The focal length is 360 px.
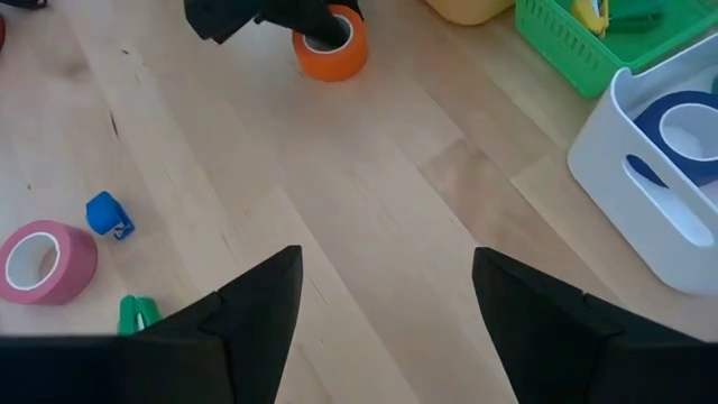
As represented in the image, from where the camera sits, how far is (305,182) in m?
0.287

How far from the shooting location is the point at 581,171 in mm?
247

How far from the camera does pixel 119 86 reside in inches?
13.59

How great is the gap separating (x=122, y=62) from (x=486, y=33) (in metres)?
0.344

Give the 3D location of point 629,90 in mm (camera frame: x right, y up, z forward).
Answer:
(173, 70, 229)

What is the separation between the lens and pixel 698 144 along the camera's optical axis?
0.780 ft

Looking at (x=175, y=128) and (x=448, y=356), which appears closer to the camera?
(x=448, y=356)

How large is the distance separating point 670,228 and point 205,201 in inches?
12.13

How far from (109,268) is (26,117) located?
19.3 cm

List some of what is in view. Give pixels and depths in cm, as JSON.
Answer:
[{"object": "orange roll", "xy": [331, 56], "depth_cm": 29.1}]

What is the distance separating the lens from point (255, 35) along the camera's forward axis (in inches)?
13.55

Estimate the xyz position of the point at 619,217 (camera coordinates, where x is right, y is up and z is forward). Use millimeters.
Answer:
(170, -11, 234)

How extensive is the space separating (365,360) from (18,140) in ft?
1.230

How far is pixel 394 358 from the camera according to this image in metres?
0.236

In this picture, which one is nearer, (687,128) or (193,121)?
(687,128)

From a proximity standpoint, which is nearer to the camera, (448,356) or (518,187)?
(448,356)

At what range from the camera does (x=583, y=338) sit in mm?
62

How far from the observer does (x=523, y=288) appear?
8.0 centimetres
